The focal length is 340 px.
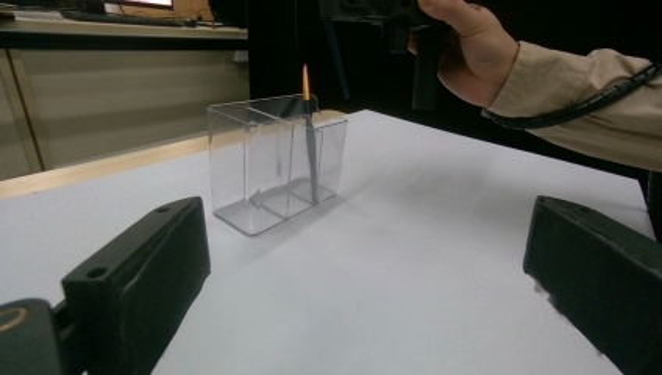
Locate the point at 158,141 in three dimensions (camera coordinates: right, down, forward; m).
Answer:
(-0.818, -0.219, 1.595)

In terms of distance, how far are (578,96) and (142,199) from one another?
42.3 cm

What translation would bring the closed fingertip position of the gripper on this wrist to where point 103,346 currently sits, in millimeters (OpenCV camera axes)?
(-46, 18, -59)

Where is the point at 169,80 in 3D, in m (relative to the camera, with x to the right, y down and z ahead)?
(-0.739, -0.489, 1.538)

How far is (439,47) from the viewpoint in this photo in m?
0.341

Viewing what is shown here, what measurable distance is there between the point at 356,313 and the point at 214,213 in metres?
0.163

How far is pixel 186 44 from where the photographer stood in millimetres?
1133

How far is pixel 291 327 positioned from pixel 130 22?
1.637 metres

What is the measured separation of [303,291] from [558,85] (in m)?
0.294

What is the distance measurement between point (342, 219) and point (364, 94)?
3.881 ft

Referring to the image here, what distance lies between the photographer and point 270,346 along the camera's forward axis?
0.199 metres

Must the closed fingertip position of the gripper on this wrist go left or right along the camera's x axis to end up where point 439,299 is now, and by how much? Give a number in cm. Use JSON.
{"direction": "right", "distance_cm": 7.0}

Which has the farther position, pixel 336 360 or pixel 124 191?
pixel 124 191

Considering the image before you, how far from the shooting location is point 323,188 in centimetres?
35.2

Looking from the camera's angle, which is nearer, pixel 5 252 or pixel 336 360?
pixel 336 360

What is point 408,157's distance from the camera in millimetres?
514

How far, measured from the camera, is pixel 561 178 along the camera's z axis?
1.635 ft

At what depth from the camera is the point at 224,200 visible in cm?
29.9

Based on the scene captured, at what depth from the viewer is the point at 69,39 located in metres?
0.874

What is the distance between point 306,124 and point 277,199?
70 millimetres

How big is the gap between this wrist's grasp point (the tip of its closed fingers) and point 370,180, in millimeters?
316

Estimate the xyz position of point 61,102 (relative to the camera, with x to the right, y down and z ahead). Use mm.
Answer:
(-985, -312, 1226)

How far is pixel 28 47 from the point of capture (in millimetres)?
816

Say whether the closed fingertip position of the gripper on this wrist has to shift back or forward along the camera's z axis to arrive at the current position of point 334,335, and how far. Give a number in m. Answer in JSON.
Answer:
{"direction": "forward", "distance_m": 0.097}

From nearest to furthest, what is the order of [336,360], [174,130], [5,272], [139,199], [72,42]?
1. [336,360]
2. [5,272]
3. [139,199]
4. [72,42]
5. [174,130]

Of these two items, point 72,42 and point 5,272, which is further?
point 72,42

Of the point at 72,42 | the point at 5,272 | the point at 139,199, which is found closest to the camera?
the point at 5,272
